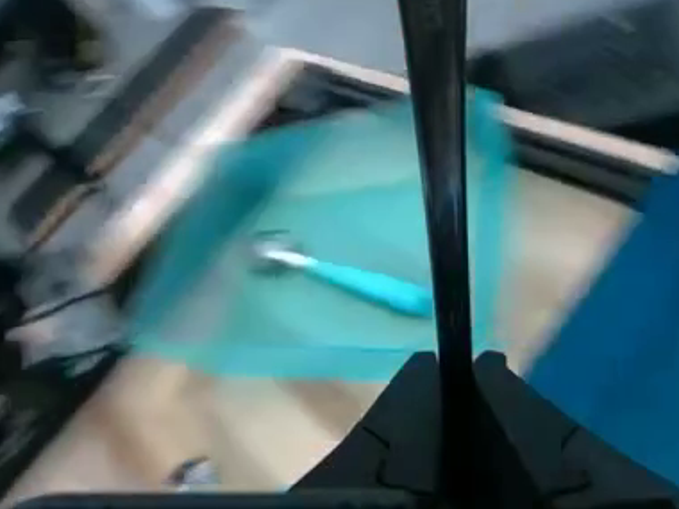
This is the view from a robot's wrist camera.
* **camera depth of the point at x=342, y=43:** 227.8 centimeters
* **larger camera distance the point at x=476, y=368 or the point at x=179, y=9:** the point at x=179, y=9
* **greater camera distance (the point at x=517, y=302, the point at x=31, y=481):** the point at x=31, y=481
* **the point at x=644, y=454 depth estimate:** 26.1 centimeters
* **3D dist the point at x=517, y=302 to the point at x=31, y=481:** 42.3 centimeters
